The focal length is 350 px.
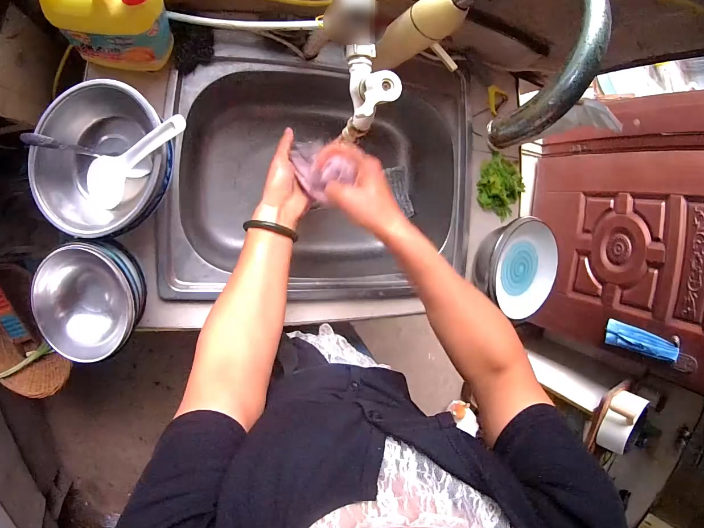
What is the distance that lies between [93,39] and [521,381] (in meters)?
0.63

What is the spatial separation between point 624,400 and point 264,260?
1.55 m

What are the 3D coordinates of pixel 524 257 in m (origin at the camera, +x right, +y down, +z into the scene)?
(0.326, -0.010, 0.605)

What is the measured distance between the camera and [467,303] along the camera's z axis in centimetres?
36.9

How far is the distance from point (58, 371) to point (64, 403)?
40.0cm

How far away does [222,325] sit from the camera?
350 mm

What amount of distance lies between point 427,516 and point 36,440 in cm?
170.8

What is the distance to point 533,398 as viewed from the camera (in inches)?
12.21

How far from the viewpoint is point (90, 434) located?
3.579 ft

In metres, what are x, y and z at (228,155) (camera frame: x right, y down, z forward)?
(-0.232, -0.204, 0.610)

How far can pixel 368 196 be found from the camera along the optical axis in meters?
0.38

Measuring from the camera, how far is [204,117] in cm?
59.5

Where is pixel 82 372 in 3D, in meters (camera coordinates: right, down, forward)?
(-1.003, 0.427, 0.986)

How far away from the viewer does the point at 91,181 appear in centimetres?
33.3

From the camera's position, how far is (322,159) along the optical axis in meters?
0.40

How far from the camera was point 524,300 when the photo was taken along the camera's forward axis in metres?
0.60
